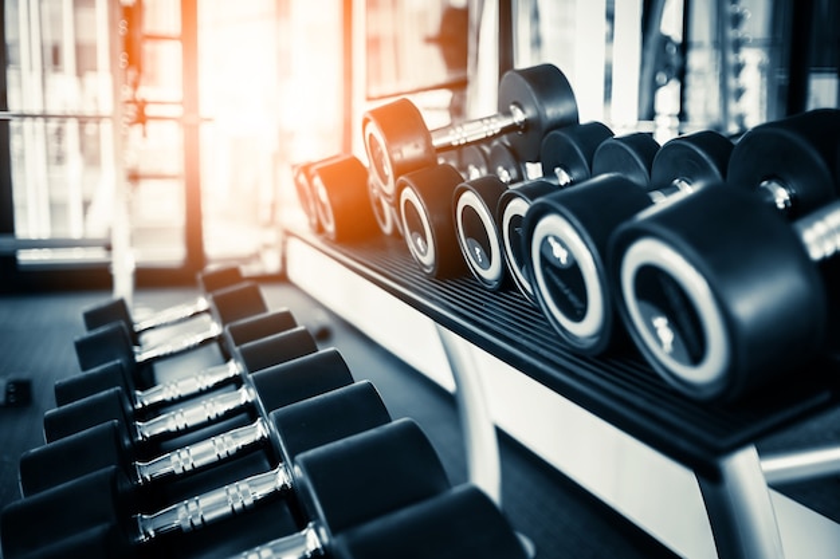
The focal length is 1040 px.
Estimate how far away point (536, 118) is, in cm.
107.3
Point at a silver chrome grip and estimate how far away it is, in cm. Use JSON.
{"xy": [214, 506], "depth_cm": 86.6}
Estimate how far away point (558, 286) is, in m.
0.745
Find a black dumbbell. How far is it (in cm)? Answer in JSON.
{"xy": [214, 447], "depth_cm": 97.1}
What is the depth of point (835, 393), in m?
0.655
